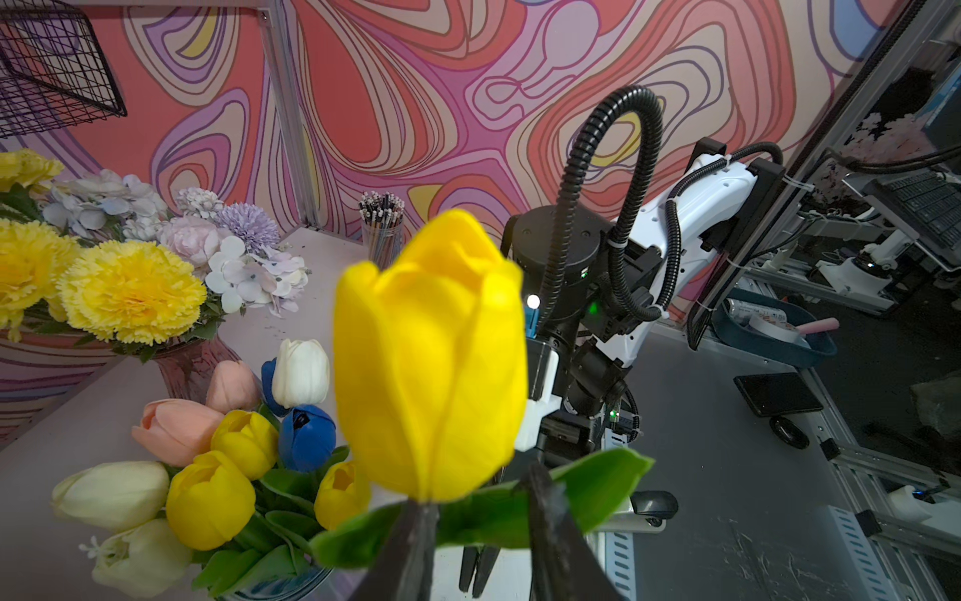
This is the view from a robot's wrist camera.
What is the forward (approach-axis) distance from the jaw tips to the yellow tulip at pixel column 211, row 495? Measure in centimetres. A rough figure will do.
4 cm
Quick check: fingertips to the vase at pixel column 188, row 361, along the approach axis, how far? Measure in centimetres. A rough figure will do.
24 cm
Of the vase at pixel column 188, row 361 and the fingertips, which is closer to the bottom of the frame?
the fingertips
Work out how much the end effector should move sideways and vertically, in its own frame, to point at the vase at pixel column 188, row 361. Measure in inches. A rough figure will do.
13 in left and 6 in down
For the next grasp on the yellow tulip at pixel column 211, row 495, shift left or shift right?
left
